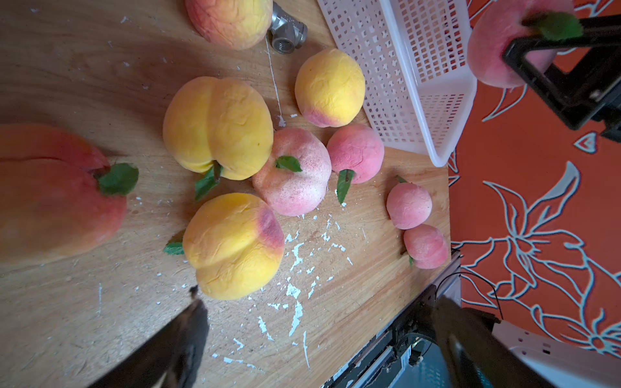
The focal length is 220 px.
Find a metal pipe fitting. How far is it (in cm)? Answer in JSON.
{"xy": [288, 30], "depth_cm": 23.6}
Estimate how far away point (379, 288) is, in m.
0.396
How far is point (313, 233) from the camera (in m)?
0.294
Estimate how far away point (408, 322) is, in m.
0.457
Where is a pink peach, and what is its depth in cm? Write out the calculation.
Pixel: (292, 191)
Opposite edges: (276, 211), (314, 136)
Size in pixels = sqrt((314 - 276)^2 + (211 - 136)^2) = 84 px
Physical size: about 7.4 cm
Depth = focal length * physical size / size in pixels = 220 * 7.4 / 84 = 19.4 cm
